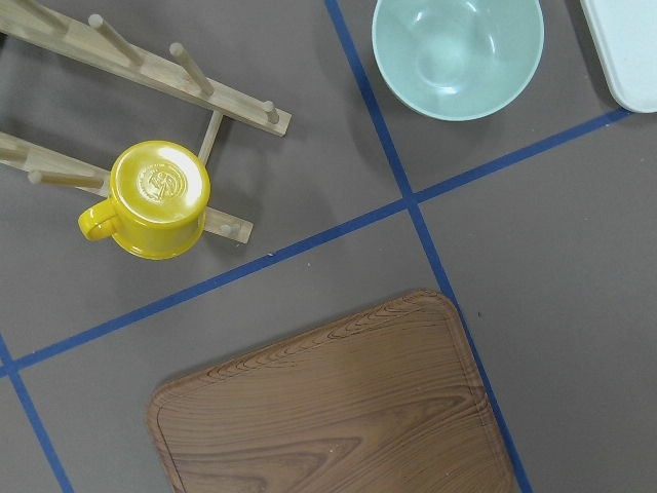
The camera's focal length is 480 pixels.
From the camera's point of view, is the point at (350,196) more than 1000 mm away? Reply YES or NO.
NO.
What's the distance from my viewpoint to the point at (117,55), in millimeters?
370 mm.
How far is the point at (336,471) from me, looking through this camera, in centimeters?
43.7 cm.
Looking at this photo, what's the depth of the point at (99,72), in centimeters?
42.5 cm.
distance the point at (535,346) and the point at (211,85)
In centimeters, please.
36.8 cm.
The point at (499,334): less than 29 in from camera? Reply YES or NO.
YES.
